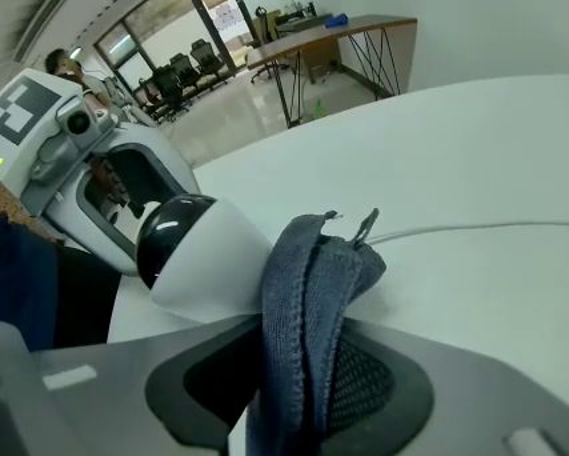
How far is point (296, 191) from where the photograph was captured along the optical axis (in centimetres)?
22.4

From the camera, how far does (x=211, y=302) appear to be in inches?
4.01

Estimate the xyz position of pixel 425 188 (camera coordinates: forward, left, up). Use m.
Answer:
(0.163, -0.135, 0.037)

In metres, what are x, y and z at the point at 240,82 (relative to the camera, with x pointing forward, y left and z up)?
(3.091, 0.837, 2.632)

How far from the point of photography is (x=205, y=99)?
3290mm

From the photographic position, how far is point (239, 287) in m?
0.103

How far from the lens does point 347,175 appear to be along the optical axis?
0.684 feet

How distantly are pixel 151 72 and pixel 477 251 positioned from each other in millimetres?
5249

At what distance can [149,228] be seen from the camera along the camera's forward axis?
0.109m

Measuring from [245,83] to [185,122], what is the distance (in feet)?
3.992

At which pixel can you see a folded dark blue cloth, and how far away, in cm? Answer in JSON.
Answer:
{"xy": [305, 350], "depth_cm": 7.9}

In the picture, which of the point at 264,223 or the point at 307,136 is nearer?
the point at 264,223

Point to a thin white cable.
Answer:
[513, 226]

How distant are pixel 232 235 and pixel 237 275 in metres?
0.021

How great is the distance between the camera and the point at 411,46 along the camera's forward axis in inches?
29.79

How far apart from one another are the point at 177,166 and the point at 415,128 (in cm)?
26.7

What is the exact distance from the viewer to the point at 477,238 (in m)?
0.122

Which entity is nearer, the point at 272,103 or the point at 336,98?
the point at 336,98

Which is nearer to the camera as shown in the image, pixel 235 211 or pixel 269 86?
pixel 235 211
